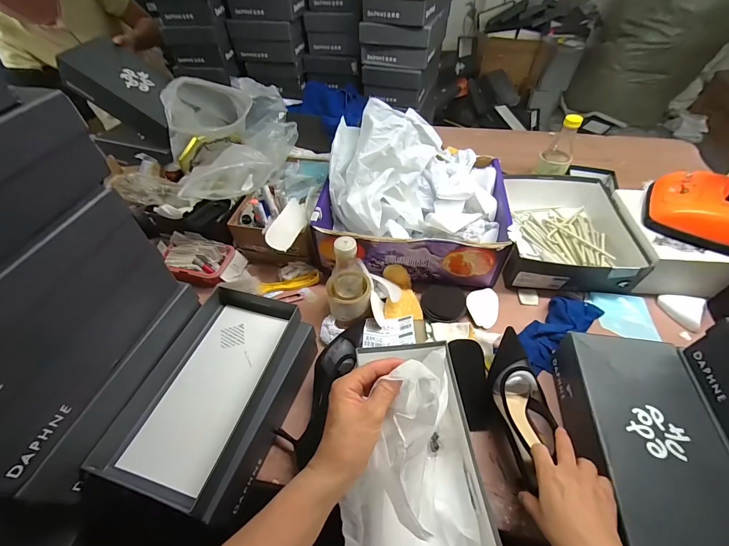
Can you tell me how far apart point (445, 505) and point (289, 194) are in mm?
762

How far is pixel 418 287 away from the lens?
2.432ft

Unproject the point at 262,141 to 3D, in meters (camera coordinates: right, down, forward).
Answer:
(-0.259, -0.337, 0.833)

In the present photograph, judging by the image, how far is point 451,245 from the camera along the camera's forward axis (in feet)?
2.079

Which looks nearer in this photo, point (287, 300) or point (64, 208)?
point (64, 208)

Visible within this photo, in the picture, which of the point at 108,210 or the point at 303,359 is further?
the point at 303,359

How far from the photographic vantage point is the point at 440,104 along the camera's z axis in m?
2.461

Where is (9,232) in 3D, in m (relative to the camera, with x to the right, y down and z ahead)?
(-0.334, -0.038, 0.307)

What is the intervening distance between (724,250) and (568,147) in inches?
16.33

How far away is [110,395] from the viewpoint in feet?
1.406

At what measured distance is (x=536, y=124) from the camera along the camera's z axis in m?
2.229

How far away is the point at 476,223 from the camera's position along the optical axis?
699 millimetres

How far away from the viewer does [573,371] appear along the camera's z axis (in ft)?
1.721

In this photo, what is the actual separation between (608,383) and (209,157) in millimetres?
971

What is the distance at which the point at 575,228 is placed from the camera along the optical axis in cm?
81.1

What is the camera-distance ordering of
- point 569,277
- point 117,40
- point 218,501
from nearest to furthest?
point 218,501
point 569,277
point 117,40

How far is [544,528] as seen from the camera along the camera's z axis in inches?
14.42

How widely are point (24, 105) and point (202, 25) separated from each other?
0.729m

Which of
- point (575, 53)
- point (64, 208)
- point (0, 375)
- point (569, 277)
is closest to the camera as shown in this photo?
point (0, 375)

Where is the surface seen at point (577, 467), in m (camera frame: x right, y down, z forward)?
(0.258, 0.236, 0.396)

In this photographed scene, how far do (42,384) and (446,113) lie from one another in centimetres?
268.0

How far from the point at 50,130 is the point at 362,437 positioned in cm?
42.8
